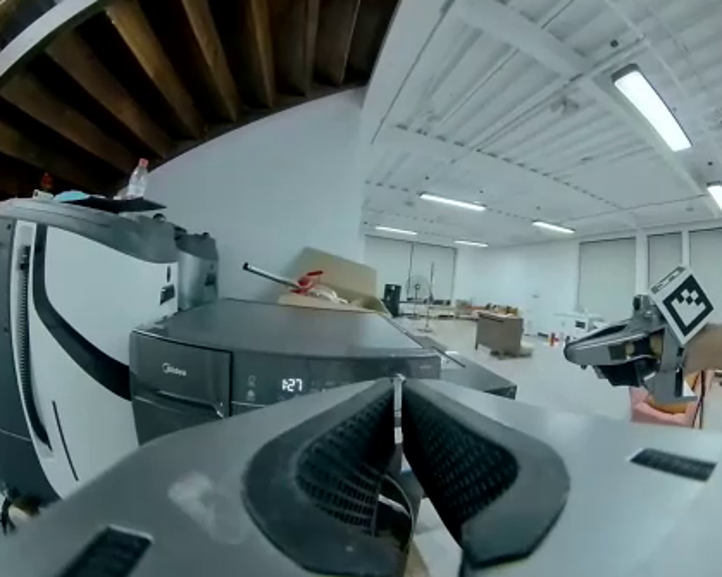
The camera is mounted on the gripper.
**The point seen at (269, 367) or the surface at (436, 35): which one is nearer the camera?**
the point seen at (269, 367)

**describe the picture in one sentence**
A wide-angle view past dark gripper fingers shows a dark grey Midea appliance with a lit display in a big white room, with another gripper carrying a black-and-white square marker on the right.

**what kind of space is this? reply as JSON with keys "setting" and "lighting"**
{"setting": "large indoor room with white walls, like a workshop or lab", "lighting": "ceiling strip lights"}

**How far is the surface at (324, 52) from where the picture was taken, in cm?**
125 cm

